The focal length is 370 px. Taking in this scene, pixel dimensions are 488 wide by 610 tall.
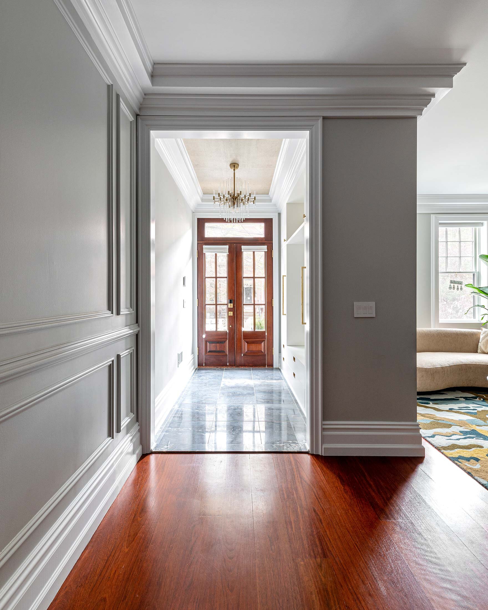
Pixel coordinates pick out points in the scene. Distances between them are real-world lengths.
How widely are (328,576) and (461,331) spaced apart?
190 inches

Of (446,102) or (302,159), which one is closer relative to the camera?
(446,102)

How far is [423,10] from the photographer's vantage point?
6.79 feet

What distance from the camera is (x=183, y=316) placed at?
523 cm

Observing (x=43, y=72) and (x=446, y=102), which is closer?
(x=43, y=72)

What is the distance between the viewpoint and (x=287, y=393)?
4508 mm

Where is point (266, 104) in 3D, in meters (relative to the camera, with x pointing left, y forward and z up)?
(-0.16, 2.72, 1.47)

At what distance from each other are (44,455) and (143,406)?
52.6 inches

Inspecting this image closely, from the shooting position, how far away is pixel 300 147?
360 centimetres

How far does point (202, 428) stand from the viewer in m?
3.23

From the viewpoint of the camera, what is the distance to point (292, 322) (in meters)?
5.46

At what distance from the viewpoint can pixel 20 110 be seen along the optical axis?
1284 mm

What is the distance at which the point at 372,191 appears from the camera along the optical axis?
109 inches

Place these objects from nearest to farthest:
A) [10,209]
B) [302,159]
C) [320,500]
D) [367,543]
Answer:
[10,209]
[367,543]
[320,500]
[302,159]

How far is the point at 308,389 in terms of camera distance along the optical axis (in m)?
2.83

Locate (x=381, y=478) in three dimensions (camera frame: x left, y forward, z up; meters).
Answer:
(-0.88, 2.38, -1.11)

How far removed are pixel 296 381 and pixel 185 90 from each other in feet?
10.2

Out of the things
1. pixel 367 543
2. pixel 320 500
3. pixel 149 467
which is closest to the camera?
pixel 367 543

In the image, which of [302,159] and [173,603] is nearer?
[173,603]

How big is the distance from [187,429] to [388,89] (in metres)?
3.06

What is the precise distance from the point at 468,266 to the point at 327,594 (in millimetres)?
5901

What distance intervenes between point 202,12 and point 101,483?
8.62 feet

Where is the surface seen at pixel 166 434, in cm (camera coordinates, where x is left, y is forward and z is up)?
(65, 310, -108)
